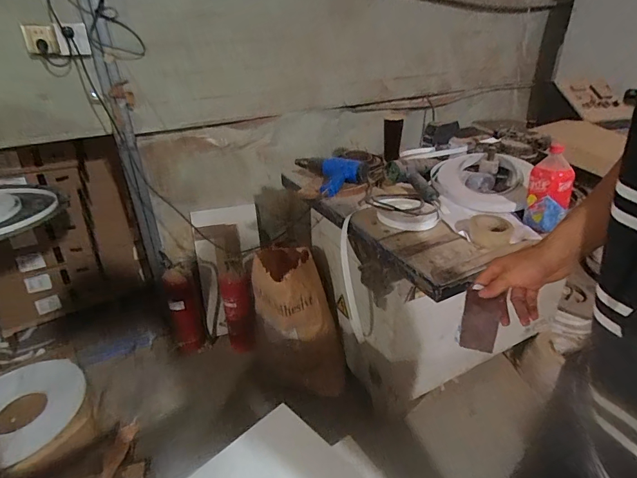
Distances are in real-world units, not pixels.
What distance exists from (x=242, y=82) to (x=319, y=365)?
1.271 m

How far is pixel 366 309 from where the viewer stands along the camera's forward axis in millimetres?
1269

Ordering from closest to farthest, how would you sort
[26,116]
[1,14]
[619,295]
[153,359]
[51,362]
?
[619,295] → [1,14] → [26,116] → [51,362] → [153,359]

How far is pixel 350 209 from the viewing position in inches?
45.07

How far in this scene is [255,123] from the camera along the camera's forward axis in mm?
1674

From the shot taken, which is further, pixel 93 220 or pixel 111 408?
pixel 93 220

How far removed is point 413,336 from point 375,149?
1.166m

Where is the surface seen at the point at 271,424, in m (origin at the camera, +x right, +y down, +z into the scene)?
(-0.102, 0.406, 0.854)

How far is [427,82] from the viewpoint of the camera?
222.2 cm

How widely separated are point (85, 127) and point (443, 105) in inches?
74.62

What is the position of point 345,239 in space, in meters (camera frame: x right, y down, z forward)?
(0.077, 0.000, 1.105)

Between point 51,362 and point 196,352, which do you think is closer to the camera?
point 51,362

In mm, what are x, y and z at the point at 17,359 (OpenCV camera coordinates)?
(-1250, 502, 1631)

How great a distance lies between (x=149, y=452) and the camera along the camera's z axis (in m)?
1.314

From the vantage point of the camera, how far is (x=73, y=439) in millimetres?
1292

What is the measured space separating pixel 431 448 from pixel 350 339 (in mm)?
501

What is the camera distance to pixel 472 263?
891 millimetres

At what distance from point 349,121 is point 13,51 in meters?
1.307

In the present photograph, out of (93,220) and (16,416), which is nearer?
(16,416)

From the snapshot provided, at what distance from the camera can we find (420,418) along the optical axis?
4.923 feet

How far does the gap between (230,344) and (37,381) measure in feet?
2.326

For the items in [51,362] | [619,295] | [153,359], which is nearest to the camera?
[619,295]

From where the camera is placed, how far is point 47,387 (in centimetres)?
139.0
